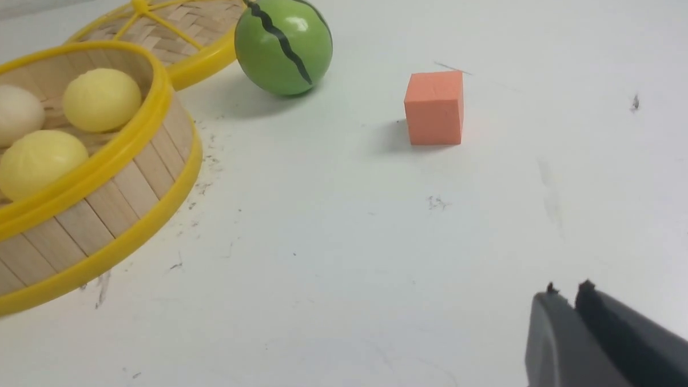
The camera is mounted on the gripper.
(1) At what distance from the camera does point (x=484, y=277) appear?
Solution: Roughly 26.2 centimetres.
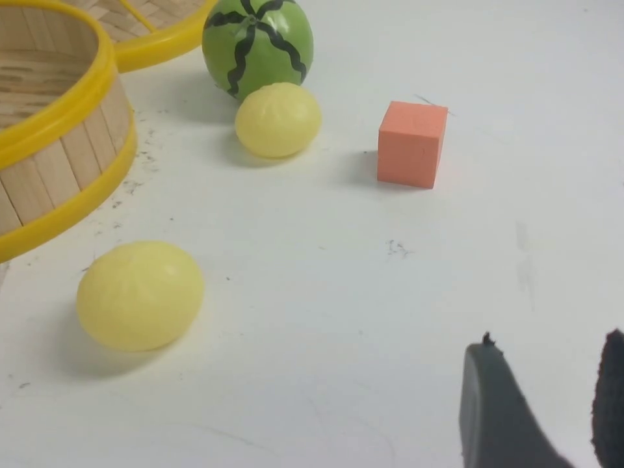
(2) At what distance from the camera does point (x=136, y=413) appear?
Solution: Roughly 24.6 centimetres.
